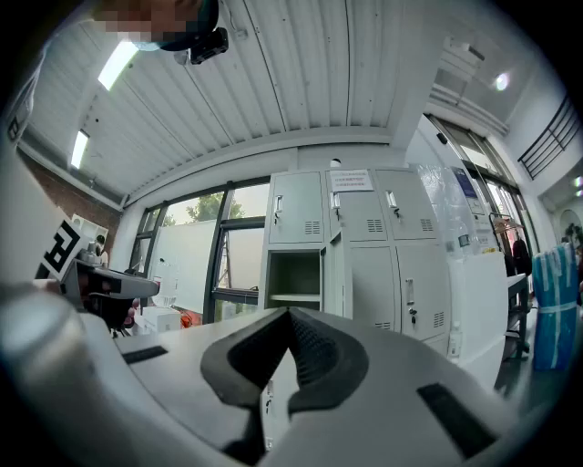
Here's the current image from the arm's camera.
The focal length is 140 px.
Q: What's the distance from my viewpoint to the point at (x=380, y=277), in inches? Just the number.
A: 19.4
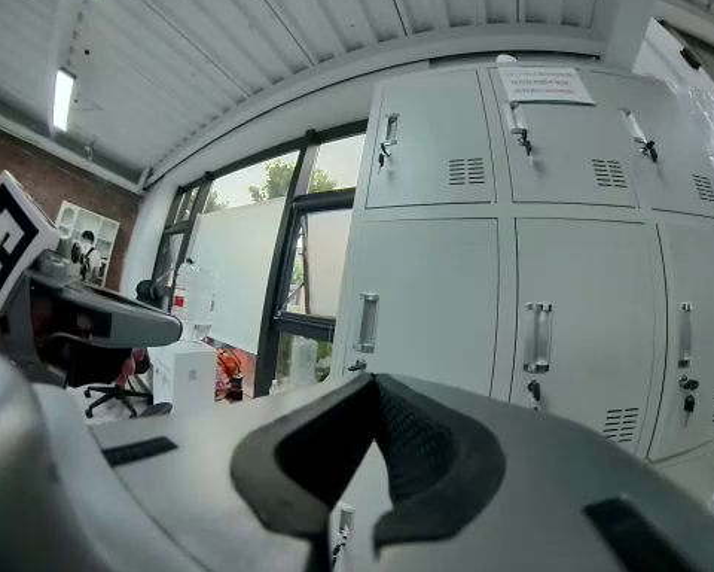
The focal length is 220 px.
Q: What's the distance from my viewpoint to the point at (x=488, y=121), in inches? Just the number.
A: 13.8
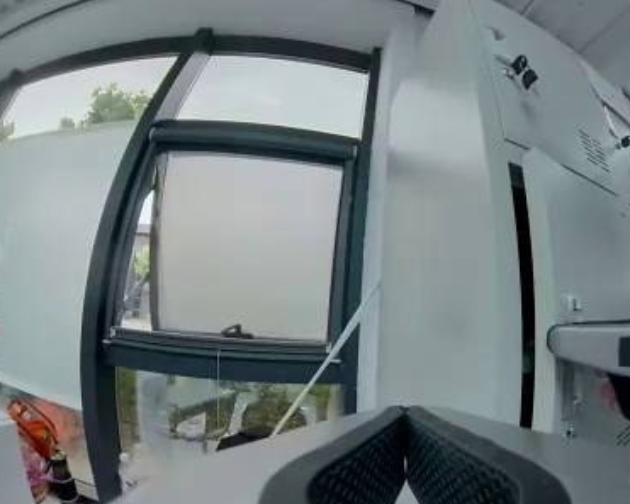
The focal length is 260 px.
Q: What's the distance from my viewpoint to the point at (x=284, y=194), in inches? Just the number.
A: 42.1
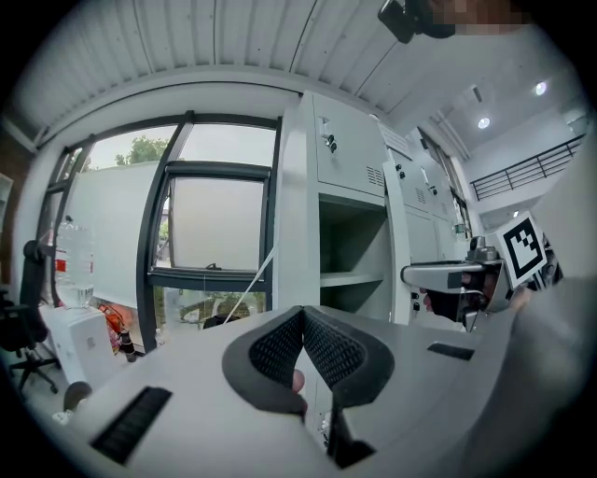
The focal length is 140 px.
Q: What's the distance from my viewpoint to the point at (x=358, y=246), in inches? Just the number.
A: 21.6
